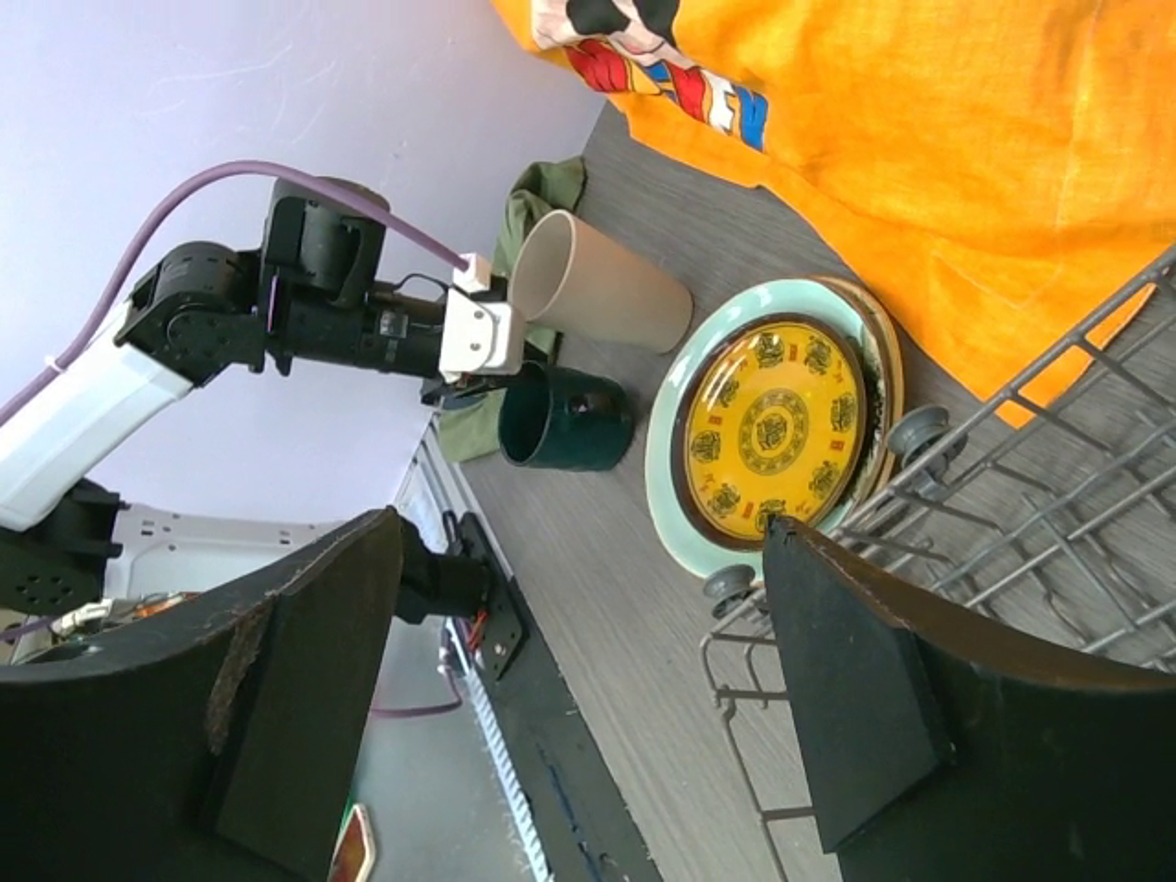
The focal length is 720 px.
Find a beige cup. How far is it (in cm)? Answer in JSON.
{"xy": [577, 283], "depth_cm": 50.7}
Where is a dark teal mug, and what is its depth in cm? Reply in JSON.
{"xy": [565, 418], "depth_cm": 56.7}
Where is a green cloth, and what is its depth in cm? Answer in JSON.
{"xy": [548, 184], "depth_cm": 77.0}
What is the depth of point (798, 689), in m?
0.124
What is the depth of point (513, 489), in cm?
76.0
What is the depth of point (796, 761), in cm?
41.4
